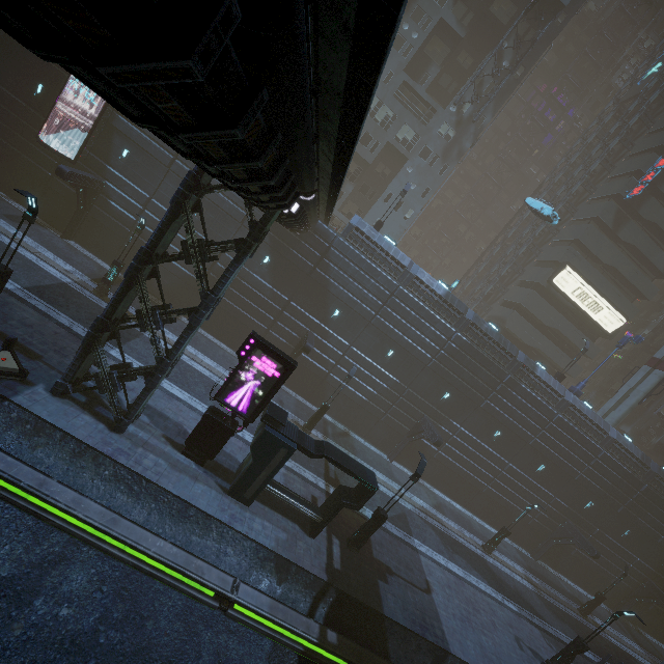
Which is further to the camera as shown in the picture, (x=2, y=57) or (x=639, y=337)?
(x=639, y=337)

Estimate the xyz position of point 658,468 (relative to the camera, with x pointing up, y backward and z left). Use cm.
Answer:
(-1282, -3120, -3067)

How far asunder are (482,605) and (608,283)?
3632 cm

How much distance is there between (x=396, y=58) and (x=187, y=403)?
38776mm

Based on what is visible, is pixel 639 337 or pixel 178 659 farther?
pixel 639 337

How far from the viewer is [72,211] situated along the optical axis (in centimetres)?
2350

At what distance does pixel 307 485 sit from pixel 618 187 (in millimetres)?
44372

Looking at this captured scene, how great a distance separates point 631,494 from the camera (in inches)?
1210

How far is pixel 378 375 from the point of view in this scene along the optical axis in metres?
27.0

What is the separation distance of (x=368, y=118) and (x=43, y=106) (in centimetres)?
2777

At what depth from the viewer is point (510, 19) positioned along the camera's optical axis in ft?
111

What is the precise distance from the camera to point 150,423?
1434 centimetres

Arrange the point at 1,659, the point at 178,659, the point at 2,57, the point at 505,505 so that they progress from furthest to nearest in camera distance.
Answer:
1. the point at 505,505
2. the point at 2,57
3. the point at 178,659
4. the point at 1,659

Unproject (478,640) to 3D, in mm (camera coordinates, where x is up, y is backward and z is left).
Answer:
(-15398, -16562, -7324)

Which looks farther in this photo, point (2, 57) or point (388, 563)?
point (2, 57)

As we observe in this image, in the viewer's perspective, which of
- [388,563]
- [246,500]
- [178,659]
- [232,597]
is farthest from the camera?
[388,563]

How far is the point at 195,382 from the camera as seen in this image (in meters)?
19.2

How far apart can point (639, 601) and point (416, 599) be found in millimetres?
33965

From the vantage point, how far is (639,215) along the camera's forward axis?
119ft

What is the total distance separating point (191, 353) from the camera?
2155cm

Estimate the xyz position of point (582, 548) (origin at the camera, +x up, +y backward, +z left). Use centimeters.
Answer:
(-1876, -2880, -2173)

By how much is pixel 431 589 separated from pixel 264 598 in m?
10.5

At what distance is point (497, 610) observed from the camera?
65.5 ft
